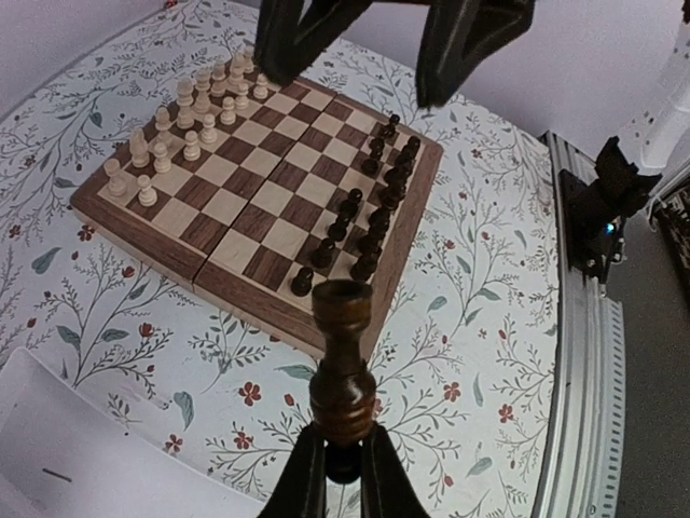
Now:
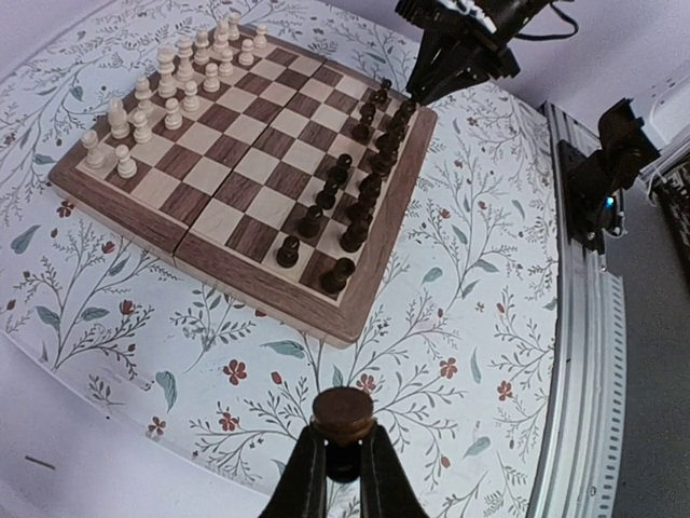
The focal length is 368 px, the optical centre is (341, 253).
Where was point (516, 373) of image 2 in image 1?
[517, 397]
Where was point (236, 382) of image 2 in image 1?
[251, 403]
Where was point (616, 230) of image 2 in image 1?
[616, 256]
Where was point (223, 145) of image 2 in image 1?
[240, 177]
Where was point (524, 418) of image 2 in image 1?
[525, 439]
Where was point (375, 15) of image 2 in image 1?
[383, 47]
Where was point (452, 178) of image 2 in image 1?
[456, 210]
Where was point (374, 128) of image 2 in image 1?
[383, 163]
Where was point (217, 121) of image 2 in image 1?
[233, 153]
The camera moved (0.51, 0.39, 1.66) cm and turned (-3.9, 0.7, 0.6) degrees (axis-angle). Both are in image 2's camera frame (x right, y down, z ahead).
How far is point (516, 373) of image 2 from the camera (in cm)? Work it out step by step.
Match in image 1: (517, 397)
Lens distortion: too large to triangulate
Depth ≈ 30.0 cm
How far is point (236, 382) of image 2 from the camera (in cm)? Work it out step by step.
Match in image 1: (251, 403)
Lens distortion: too large to triangulate
Depth ≈ 23.7 cm
